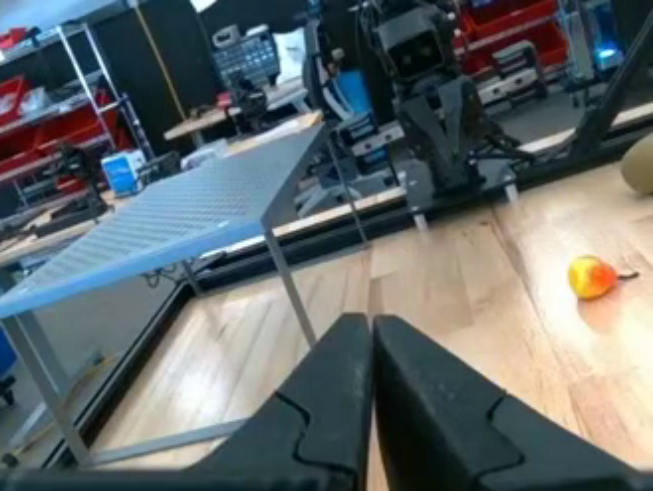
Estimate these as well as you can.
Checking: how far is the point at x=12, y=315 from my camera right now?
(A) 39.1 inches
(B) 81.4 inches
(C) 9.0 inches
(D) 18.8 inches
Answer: D
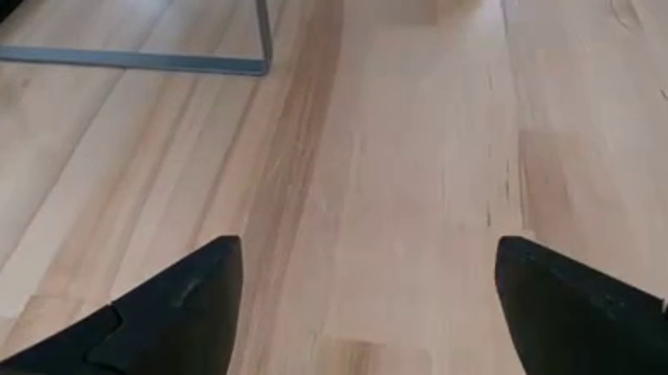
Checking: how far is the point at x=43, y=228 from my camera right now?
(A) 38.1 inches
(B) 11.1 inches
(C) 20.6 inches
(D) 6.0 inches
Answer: B
